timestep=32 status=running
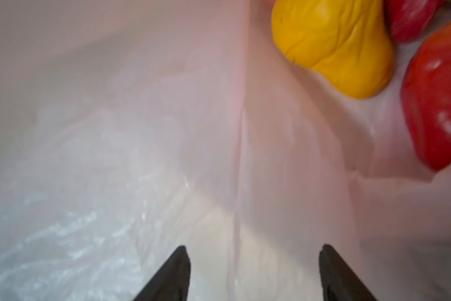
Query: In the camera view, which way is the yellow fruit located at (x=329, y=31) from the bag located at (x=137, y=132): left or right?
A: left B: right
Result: B
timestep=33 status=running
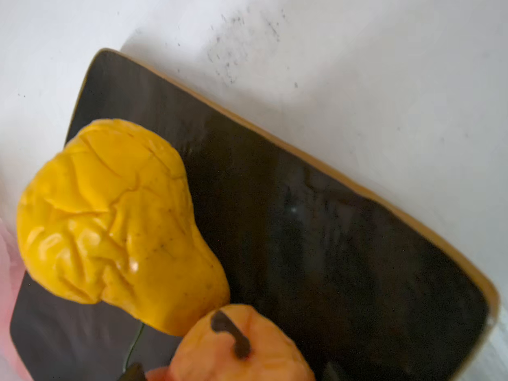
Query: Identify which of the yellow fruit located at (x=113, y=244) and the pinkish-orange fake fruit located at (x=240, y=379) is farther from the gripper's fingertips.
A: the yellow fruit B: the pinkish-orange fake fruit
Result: A
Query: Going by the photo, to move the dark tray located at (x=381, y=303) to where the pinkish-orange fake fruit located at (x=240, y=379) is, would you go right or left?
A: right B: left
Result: B
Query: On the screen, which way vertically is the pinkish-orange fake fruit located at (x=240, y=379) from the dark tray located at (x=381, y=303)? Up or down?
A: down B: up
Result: A
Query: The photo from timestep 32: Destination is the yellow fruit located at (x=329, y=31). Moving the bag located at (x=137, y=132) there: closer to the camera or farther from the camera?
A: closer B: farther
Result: A
